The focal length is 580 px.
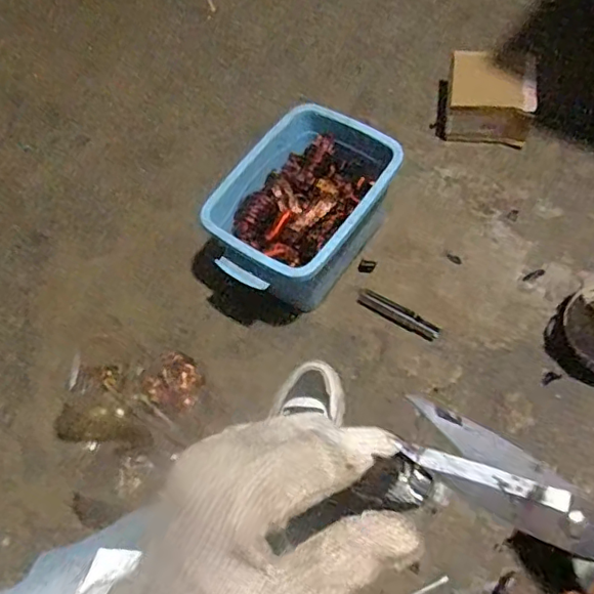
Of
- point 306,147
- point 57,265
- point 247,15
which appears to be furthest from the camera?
point 247,15

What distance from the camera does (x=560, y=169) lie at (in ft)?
3.07

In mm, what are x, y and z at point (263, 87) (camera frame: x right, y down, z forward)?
(-63, -397, 1099)

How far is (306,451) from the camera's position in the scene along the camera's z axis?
8.25 inches

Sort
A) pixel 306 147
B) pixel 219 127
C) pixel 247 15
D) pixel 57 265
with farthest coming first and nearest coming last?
pixel 247 15, pixel 219 127, pixel 57 265, pixel 306 147

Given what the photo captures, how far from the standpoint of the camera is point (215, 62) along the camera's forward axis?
1156 mm

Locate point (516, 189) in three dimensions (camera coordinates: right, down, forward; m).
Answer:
(0.352, -0.171, 0.929)

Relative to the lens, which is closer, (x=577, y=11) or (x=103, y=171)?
(x=577, y=11)

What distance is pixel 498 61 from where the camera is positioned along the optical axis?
0.93 m

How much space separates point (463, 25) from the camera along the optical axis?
1092 millimetres

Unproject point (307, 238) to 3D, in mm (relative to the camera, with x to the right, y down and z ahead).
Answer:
(15, -83, 814)

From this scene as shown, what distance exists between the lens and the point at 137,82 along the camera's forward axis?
3.822 ft

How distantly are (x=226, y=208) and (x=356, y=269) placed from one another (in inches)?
8.72

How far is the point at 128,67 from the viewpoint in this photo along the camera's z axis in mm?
1187

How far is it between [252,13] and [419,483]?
1204mm

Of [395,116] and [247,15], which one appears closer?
[395,116]

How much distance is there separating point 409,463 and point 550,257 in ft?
2.48

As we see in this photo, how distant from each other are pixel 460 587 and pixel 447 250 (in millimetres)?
466

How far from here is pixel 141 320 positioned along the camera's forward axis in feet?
2.98

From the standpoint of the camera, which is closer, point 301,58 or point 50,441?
point 50,441

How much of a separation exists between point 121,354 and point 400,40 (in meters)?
0.77

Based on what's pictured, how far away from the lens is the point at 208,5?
4.031ft

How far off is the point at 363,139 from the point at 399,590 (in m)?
0.60
